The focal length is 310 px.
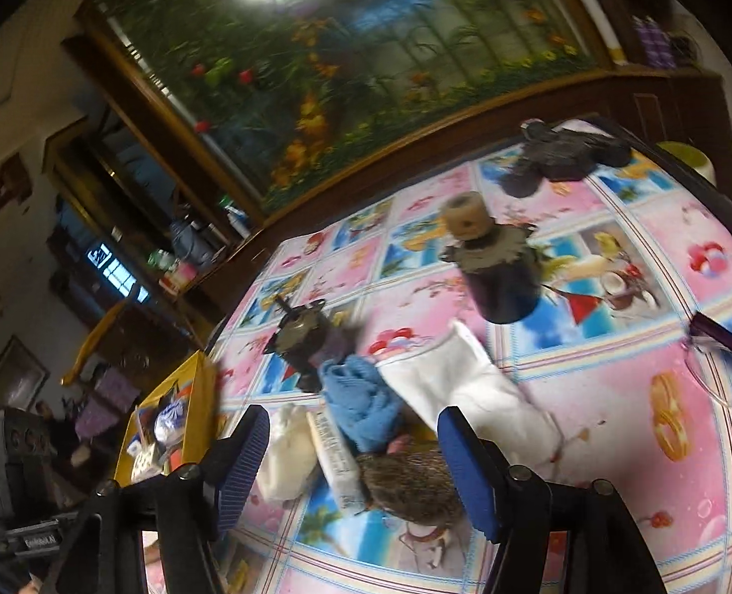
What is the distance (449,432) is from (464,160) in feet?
1.84

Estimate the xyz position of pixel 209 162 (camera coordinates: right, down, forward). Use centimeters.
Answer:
(-79.4, -72.1, 134.9)

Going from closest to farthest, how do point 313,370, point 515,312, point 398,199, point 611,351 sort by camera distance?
point 611,351
point 515,312
point 313,370
point 398,199

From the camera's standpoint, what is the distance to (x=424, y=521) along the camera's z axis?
11.9cm

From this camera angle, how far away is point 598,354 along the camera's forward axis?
0.512 ft

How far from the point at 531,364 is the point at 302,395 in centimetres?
22.0

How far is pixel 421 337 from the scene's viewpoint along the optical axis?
26.5cm

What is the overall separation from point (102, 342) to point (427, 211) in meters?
1.05

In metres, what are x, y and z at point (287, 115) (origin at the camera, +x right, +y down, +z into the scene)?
(-0.340, -0.829, 1.187)

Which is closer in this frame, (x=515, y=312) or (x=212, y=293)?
(x=515, y=312)

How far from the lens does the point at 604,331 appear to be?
0.533 feet

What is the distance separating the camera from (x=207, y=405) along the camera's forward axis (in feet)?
1.21

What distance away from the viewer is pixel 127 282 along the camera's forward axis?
315.6cm

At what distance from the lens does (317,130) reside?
1.21 m

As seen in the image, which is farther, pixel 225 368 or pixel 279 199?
pixel 279 199

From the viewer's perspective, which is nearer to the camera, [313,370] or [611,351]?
[611,351]

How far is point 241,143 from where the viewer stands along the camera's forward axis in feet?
4.38

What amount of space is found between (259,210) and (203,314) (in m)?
1.07

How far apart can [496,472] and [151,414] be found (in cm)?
47.2

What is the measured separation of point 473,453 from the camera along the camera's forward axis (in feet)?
0.26

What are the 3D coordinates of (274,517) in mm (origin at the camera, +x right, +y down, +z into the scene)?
(-73, 179, 196)

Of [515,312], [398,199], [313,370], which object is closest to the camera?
[515,312]

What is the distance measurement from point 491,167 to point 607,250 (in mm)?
297
